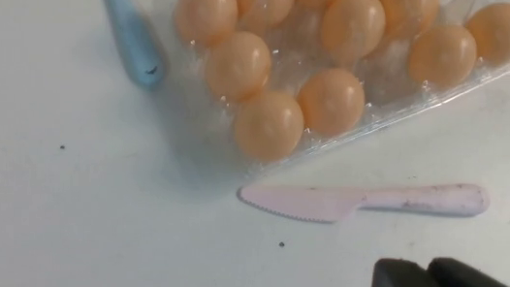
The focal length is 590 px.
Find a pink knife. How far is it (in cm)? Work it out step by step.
Location: (355, 199)
Endpoints: (247, 203), (489, 202)
Apparent span = sqrt((489 - 247)**2 + (203 - 202)**2) = 242 px
Physical span ~ 16.6 cm
Distance from the camera = focal length * physical span / apparent span = 590 * 16.6 / 242 = 40.5 cm
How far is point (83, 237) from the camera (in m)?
0.390
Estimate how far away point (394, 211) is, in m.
0.408
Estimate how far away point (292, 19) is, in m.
0.415
